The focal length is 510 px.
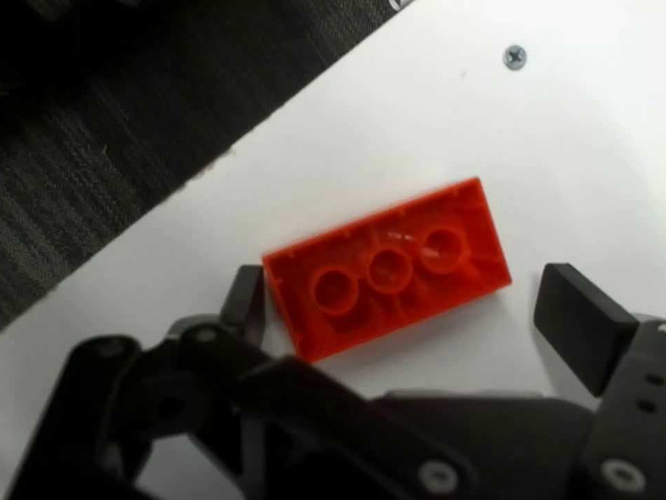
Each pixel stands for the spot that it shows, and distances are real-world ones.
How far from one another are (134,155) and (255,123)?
237 mm

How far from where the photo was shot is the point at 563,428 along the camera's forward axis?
89 millimetres

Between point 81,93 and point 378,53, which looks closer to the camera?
point 378,53

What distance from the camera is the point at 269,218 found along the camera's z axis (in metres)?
0.16

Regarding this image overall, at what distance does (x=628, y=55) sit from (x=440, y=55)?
65 mm

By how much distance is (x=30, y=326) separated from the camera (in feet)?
0.48

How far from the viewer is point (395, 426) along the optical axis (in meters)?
0.08

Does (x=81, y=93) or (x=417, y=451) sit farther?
(x=81, y=93)

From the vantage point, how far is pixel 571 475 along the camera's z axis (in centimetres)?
7.6

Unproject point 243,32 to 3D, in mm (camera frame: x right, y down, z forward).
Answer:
(-171, -415, 964)

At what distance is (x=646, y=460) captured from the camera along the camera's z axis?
7.3cm

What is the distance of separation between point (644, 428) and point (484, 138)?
0.11m

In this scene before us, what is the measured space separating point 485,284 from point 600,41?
0.297 ft

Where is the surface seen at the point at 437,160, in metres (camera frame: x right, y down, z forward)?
(0.033, -0.029, 0.165)

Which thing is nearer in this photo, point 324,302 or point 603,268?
point 324,302

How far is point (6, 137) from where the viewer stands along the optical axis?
0.90 meters

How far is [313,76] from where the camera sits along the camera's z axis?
1003 millimetres

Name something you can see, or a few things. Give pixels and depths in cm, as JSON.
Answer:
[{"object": "red Lego", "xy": [389, 267], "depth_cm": 15.3}]
